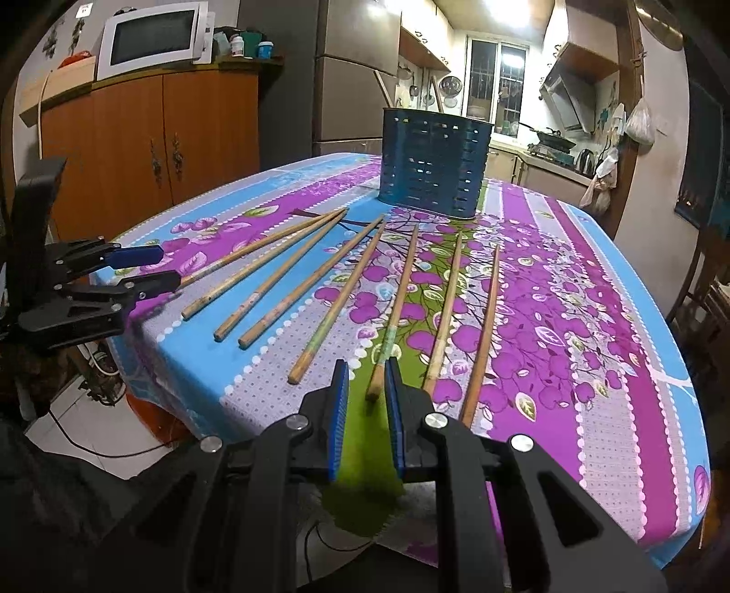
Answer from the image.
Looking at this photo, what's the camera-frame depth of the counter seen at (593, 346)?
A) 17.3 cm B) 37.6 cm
A) 17.3 cm
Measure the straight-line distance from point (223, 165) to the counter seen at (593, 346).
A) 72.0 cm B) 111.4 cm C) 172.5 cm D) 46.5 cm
B) 111.4 cm
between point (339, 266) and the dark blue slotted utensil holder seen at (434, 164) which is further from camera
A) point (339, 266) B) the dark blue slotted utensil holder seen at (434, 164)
B) the dark blue slotted utensil holder seen at (434, 164)
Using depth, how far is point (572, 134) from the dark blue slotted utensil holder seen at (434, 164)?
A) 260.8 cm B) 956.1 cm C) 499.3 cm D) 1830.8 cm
A) 260.8 cm
